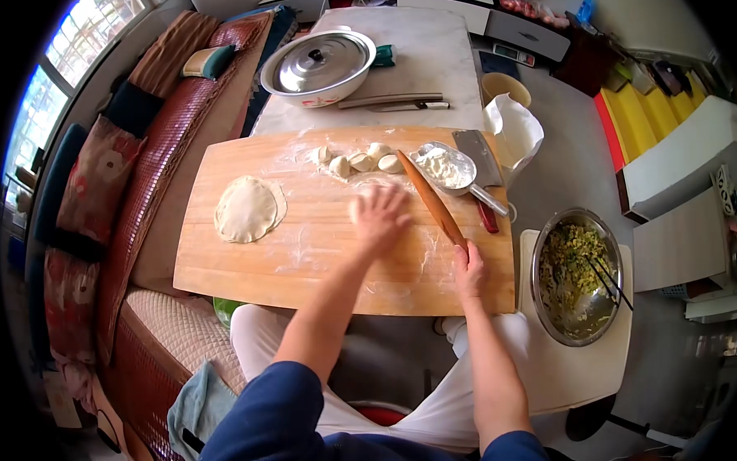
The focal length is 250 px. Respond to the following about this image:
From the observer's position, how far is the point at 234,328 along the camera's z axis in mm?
490

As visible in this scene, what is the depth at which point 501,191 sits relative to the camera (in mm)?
562

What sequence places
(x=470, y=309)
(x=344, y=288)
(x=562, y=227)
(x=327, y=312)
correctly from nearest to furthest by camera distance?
(x=327, y=312) → (x=344, y=288) → (x=470, y=309) → (x=562, y=227)

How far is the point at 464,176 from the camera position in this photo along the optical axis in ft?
1.890

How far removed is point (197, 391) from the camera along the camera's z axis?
503 mm

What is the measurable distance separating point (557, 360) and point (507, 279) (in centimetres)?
28.7

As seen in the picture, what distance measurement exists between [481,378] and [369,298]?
0.289 m

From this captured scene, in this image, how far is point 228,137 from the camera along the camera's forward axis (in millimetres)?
1033

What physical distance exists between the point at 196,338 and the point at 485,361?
0.814m

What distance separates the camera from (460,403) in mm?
392

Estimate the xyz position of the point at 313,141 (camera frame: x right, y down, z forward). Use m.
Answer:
(-0.158, -0.252, 0.672)

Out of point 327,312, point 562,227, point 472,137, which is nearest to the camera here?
point 327,312

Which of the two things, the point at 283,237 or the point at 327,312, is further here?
the point at 283,237

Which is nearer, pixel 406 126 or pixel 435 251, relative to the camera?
pixel 435 251

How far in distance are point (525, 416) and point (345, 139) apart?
28.94 inches

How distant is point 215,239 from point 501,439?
765 mm

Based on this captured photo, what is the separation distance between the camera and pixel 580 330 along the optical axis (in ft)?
1.421

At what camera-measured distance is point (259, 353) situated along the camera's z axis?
46.8 cm

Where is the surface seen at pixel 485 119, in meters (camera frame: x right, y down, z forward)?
(0.365, -0.357, 0.677)

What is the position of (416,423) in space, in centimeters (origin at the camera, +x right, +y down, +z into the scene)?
(9.4, 40.4, 40.5)

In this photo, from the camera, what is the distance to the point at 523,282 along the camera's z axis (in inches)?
20.97

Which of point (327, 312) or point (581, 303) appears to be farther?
point (581, 303)

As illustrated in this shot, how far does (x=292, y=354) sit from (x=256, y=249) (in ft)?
1.197
